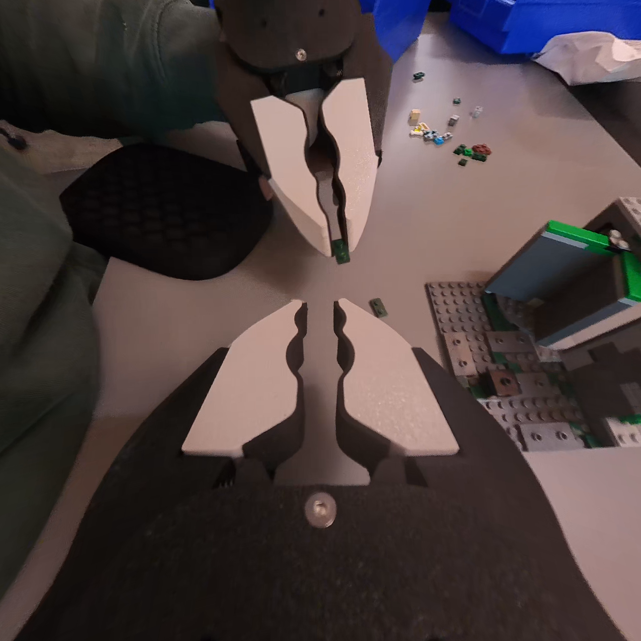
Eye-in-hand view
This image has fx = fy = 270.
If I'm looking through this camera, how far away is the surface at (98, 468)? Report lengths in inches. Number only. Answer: 6.2
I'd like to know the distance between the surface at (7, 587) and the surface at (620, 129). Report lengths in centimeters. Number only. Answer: 69.1
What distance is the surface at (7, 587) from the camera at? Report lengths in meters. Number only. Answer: 0.130
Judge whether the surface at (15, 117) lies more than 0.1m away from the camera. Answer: yes
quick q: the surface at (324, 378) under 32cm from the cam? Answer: yes
